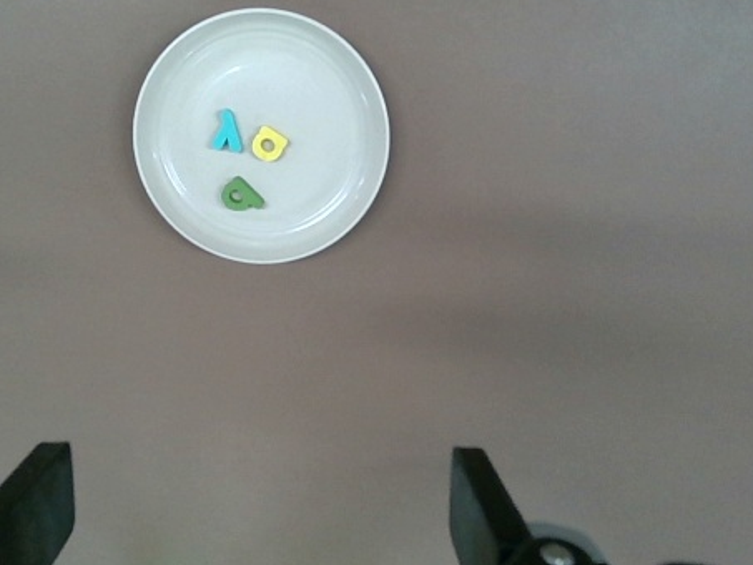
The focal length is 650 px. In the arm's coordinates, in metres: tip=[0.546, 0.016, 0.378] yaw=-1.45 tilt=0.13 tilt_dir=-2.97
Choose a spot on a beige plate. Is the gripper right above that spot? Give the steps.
Beige plate: at (175, 181)
Spot straight below the gripper: (288, 186)
Gap right in the image ≈ -0.091 m
Gap up in the image ≈ 0.006 m
Image right, in the arm's axes = (cos(yaw), sin(yaw)) = (cos(-1.45), sin(-1.45)) = (0.121, -0.993)
Image up, in the arm's axes = (-sin(yaw), cos(yaw)) = (0.993, 0.121)
Move = gap right × image right + gap up × image up = -0.091 × (0.121, -0.993) + 0.006 × (0.993, 0.121) = (-0.005, 0.091) m
Target = tip + move = (0.546, 0.016) + (-0.005, 0.091) = (0.541, 0.107) m
Length of the move = √((-0.005)² + 0.091²) = 0.091 m
Lined up (within 0.02 m)? 0.091 ≥ 0.02, so no
